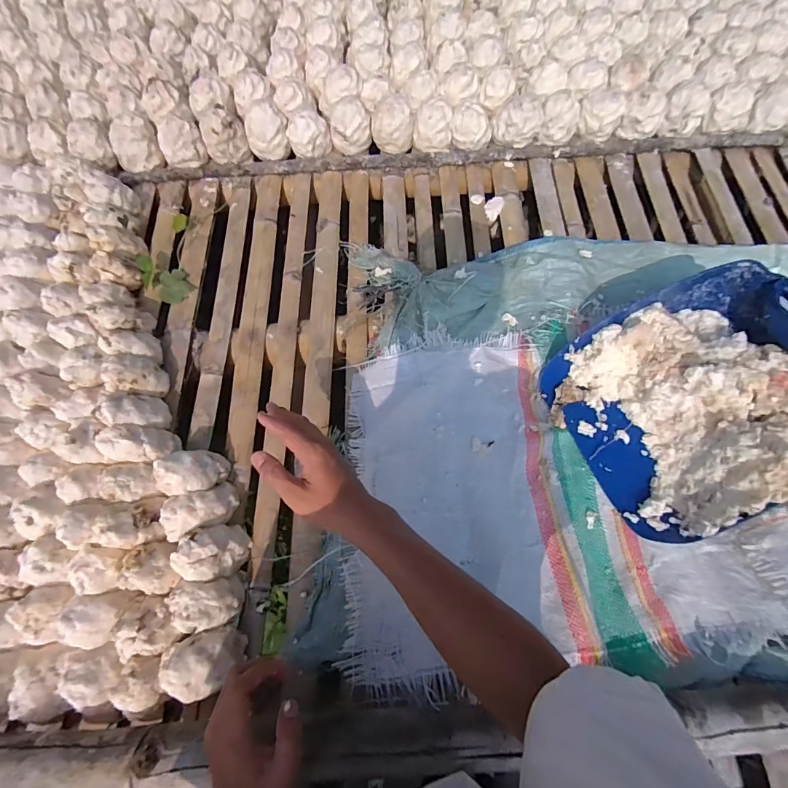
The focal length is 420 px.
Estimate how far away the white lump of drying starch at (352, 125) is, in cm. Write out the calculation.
Edges: (350, 96), (350, 155)
True span: about 12.2 cm
Span in pixels = 155 - 96 = 59 px
Distance = focal length * true span / span in pixels = 420 * 12.2 / 59 = 86.8 cm
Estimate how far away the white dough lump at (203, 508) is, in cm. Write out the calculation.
Edges: (160, 524), (238, 494)
True span: about 11.5 cm
Span in pixels = sqrt((238 - 160)^2 + (524 - 494)^2) = 84 px
Distance = focal length * true span / span in pixels = 420 * 11.5 / 84 = 57.5 cm
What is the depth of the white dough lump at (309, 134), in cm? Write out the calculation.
Edges: (309, 110), (309, 158)
True span: about 9.9 cm
Span in pixels = 158 - 110 = 48 px
Distance = focal length * true span / span in pixels = 420 * 9.9 / 48 = 86.6 cm
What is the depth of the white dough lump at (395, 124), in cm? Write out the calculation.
Edges: (392, 93), (392, 154)
True span: about 12.5 cm
Span in pixels = 154 - 93 = 61 px
Distance = focal length * true span / span in pixels = 420 * 12.5 / 61 = 86.1 cm
